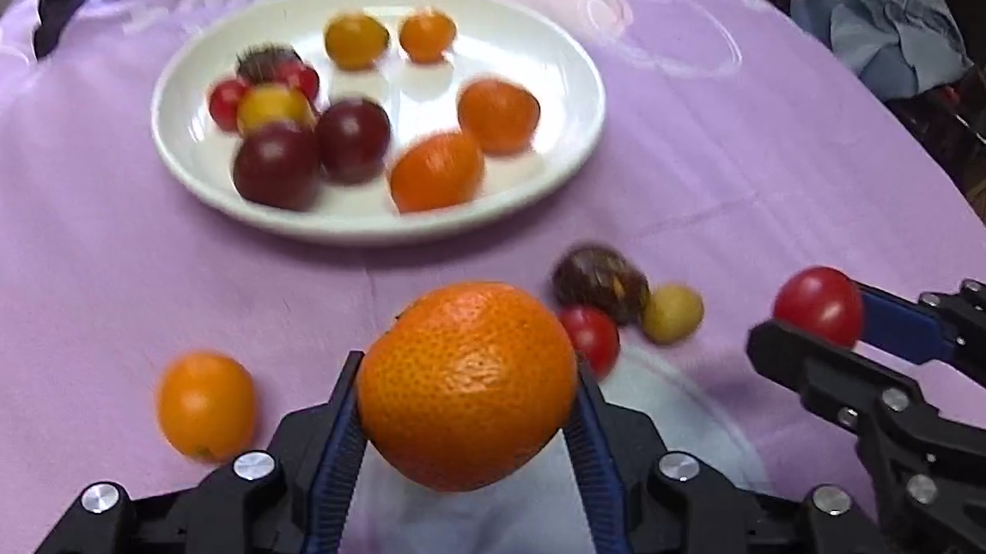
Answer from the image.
In this image, is the large orange located at (465, 390) narrower than 2 cm? Yes or no? No.
Between the large orange located at (465, 390) and the red tomato located at (818, 301), which is at greater depth? Reply in plain English. Of the large orange located at (465, 390) and the red tomato located at (818, 301), the camera is farther from the red tomato.
